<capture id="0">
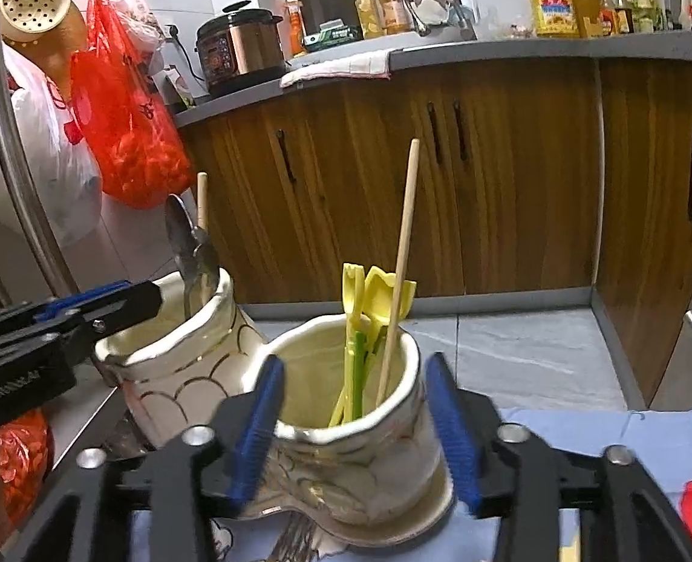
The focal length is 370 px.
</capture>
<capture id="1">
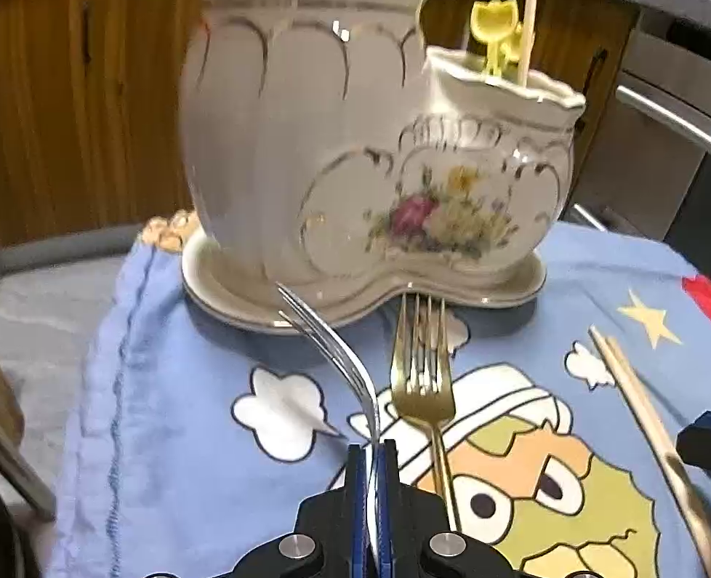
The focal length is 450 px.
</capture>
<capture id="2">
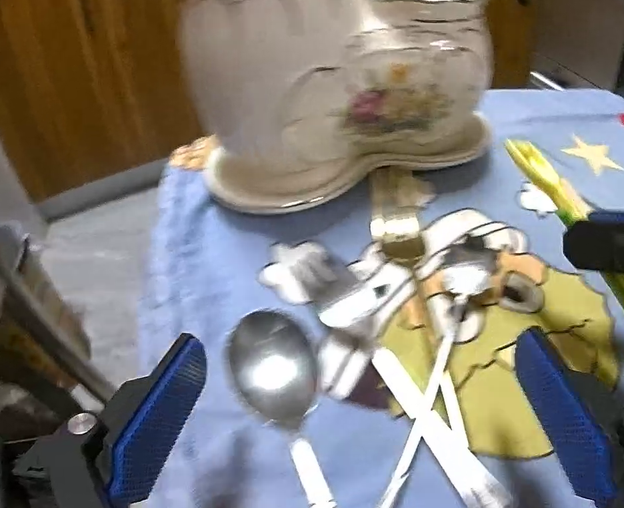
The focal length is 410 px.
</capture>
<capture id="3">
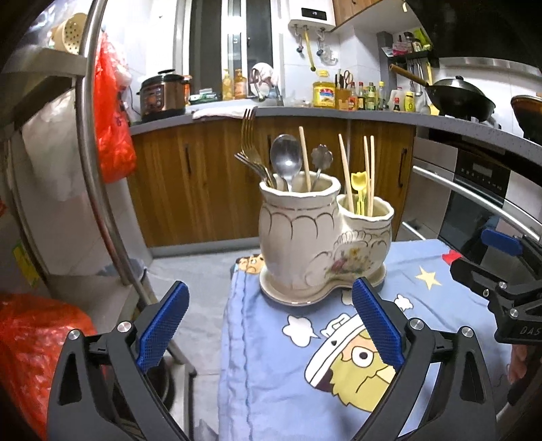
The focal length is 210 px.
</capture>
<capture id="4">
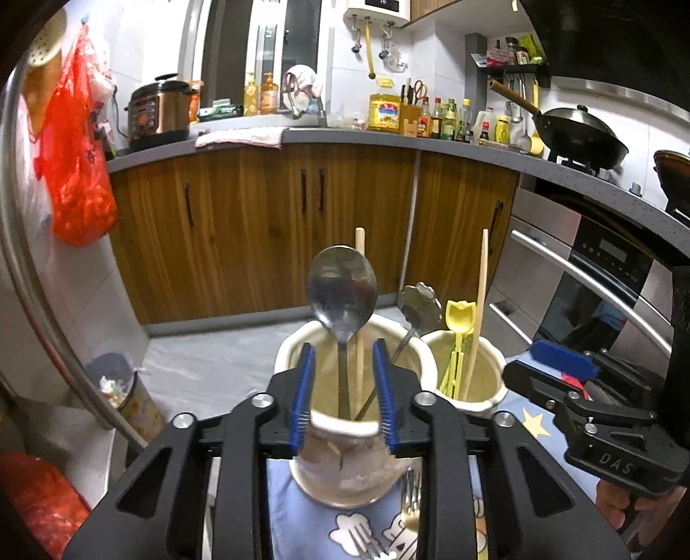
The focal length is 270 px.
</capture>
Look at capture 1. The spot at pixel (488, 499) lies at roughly 5.7 in from the camera.
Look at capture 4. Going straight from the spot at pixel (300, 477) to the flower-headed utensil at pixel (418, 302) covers 6.9 in.
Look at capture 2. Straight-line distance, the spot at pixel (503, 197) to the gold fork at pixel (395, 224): 3.0 in.
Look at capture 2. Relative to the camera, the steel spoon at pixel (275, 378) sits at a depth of 6.3 in.
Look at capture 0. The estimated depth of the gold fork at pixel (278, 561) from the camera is 7.2 in.
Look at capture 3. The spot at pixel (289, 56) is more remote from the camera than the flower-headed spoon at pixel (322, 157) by 38.4 in.
